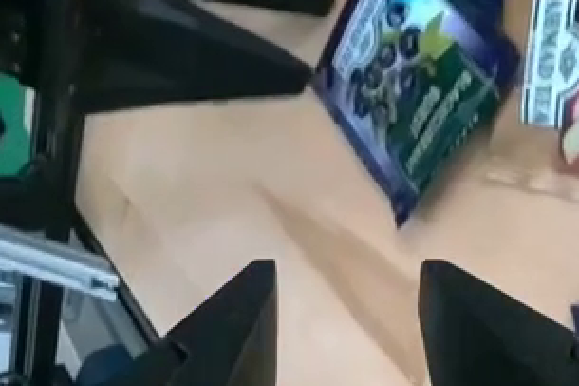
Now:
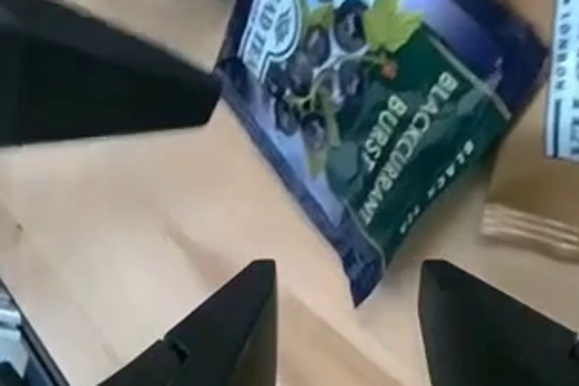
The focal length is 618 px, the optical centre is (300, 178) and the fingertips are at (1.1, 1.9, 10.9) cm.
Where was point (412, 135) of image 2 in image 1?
[443, 113]
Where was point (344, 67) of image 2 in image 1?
[403, 69]
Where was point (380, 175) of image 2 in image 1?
[420, 140]
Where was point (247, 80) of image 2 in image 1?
[337, 80]
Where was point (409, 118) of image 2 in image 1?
[441, 102]
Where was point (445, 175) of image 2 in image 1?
[460, 137]
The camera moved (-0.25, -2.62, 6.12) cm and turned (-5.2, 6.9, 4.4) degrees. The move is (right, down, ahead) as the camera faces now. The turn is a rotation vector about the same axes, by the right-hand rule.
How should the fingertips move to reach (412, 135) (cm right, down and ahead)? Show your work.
Match in image 1: (443, 113)
Lens distortion: small
Without the rotation = (443, 113) rotated by (5.2, -6.9, -4.4) degrees = (360, 49)
Parallax in y = 49 - 135 = -86 px
Pixels from centre = 49 - 178 = -129 px
Depth = (focal length * move down - pixels from centre * move ahead) / parallax = (618 * (-2.62) - (-129) * 6.12) / (-86) = (-1619.16 - (-789.48)) / (-86) = -829.68 / (-86) = 9.6 cm
Right of the camera = (x - centre x) * depth / focal length = (412 - 300) * 9.6 / 618 = 1.7 cm
Down from the camera = (y - centre y) * depth / focal length = (135 - 178) * 9.6 / 618 = -0.7 cm
Offset = (right, down, depth) - fingertips = (1.7, -0.7, 9.6) - (1.1, 1.9, 10.9) = (0.6, -2.6, -1.3) cm
If I closed now, would that point be between the fingertips? no
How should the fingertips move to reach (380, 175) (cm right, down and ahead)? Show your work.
Match in image 1: (420, 140)
Lens distortion: small
Without the rotation = (420, 140) rotated by (5.2, -6.9, -4.4) degrees = (340, 78)
Parallax in y = 78 - 175 = -97 px
Pixels from centre = 78 - 178 = -100 px
Depth = (focal length * move down - pixels from centre * move ahead) / parallax = (618 * (-2.62) - (-100) * 6.12) / (-97) = (-1619.16 - (-612)) / (-97) = -1007.16 / (-97) = 10.4 cm
Right of the camera = (x - centre x) * depth / focal length = (380 - 300) * 10.4 / 618 = 1.3 cm
Down from the camera = (y - centre y) * depth / focal length = (175 - 178) * 10.4 / 618 = -0.1 cm
Offset = (right, down, depth) - fingertips = (1.3, -0.1, 10.4) - (1.1, 1.9, 10.9) = (0.2, -2.0, -0.5) cm
If I closed now, would that point be between the fingertips? no
